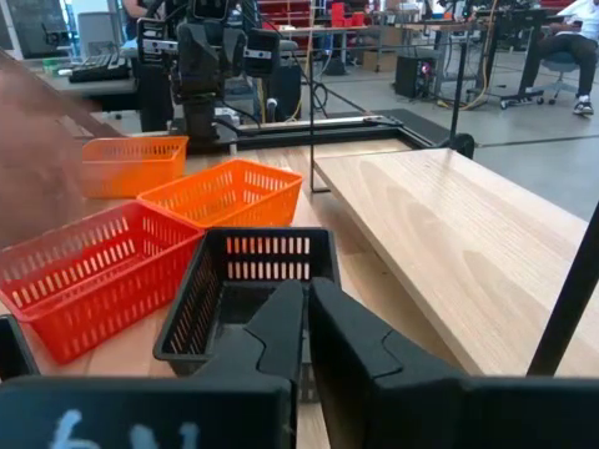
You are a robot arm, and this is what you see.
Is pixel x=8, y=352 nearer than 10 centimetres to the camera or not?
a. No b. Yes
a
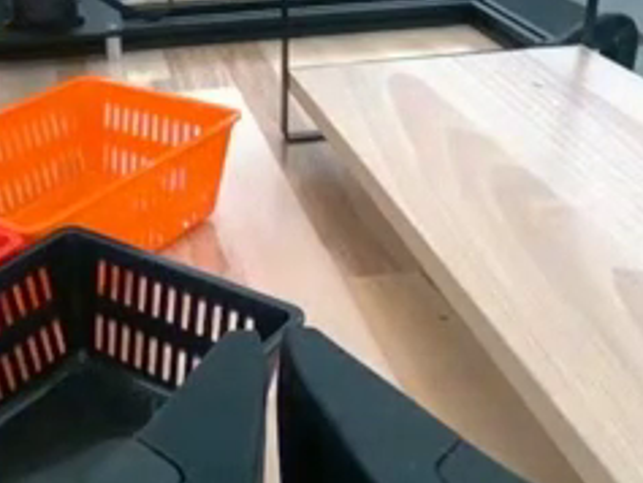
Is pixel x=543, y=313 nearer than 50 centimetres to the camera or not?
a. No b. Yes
b
